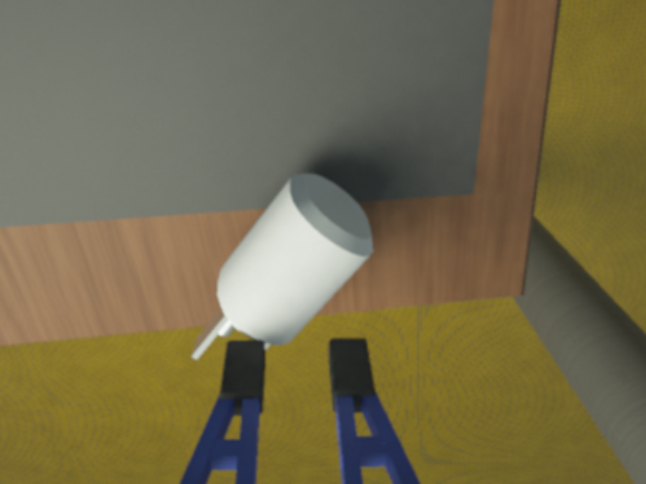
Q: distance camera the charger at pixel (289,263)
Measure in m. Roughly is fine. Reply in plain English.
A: The charger at pixel (289,263) appears at a camera distance of 0.10 m.
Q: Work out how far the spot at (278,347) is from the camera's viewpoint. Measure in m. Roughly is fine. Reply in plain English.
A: The distance from the camera to the spot at (278,347) is 1.24 m.
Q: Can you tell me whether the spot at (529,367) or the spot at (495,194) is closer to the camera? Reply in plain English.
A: In this photo, of the spot at (529,367) and the spot at (495,194), the one closer to the camera is the spot at (495,194).
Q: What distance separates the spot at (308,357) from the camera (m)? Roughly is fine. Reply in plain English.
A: The camera is separated from the spot at (308,357) by 1.27 m.
